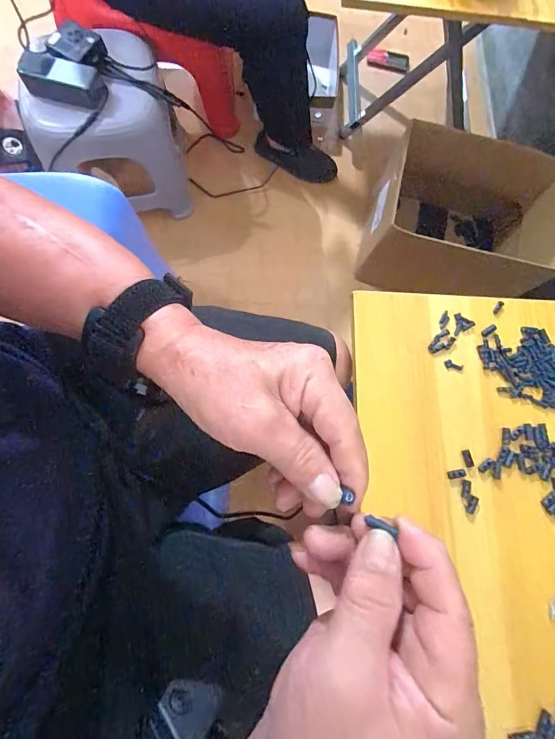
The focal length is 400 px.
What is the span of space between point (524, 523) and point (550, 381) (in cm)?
15.8

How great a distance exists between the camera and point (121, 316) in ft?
0.731

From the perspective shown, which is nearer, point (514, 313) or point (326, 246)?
point (514, 313)

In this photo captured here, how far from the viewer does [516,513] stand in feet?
1.444

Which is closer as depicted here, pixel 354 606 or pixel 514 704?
pixel 354 606

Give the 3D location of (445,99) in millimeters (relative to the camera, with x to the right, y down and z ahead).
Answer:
(474, -767, 1041)

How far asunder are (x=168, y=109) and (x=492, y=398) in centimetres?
77.4

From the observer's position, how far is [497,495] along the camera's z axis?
1.449 feet

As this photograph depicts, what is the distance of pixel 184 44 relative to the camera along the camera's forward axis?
2.738 feet

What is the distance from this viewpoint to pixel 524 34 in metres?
0.929

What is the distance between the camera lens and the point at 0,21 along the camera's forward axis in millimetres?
1388

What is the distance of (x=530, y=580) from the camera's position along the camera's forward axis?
43.1 cm

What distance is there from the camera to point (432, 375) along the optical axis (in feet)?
1.521

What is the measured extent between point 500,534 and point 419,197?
0.856m

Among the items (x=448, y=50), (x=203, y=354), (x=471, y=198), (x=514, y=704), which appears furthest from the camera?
(x=471, y=198)

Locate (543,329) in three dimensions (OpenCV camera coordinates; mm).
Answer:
(318, -52, 475)

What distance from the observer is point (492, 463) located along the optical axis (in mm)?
445

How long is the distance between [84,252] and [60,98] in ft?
2.439

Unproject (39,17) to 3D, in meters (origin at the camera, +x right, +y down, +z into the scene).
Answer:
(-0.483, -0.720, 0.732)

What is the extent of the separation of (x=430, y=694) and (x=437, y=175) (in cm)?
102.9

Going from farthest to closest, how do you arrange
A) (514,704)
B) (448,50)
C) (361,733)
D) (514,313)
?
(448,50) → (514,313) → (514,704) → (361,733)

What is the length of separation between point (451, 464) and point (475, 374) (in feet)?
0.347

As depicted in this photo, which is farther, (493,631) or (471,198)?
(471,198)
